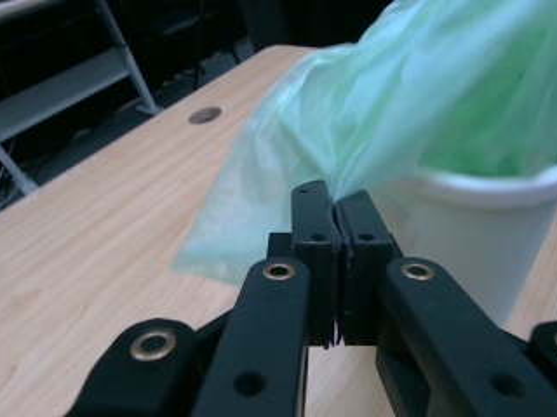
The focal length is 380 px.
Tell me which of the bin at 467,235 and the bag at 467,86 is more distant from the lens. The bin.
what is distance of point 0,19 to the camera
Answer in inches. Roughly 51.4 inches.
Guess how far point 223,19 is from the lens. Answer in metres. Roughly 2.244 metres.
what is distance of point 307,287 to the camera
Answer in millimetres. Roughly 70 millimetres.
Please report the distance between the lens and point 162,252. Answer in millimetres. Roughly 357 millimetres.
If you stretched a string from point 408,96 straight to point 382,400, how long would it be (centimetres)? Roughly 18.8 centimetres.
